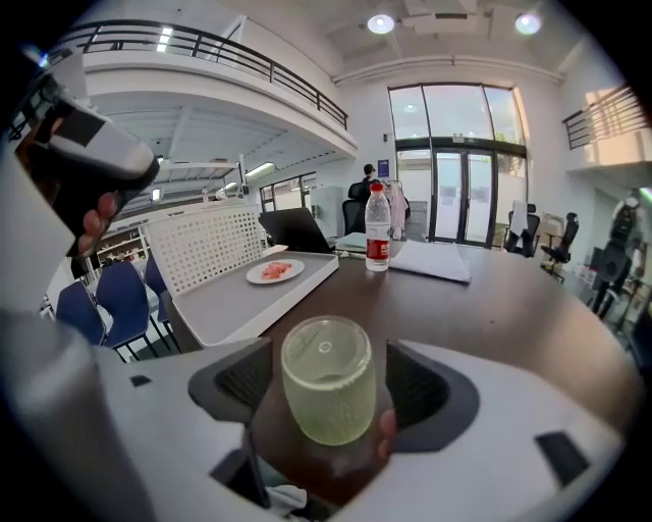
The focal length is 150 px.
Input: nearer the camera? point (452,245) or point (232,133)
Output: point (452,245)
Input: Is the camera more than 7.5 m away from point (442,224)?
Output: no
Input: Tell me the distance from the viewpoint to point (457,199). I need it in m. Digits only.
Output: 2.88
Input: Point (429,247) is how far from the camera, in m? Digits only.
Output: 0.53
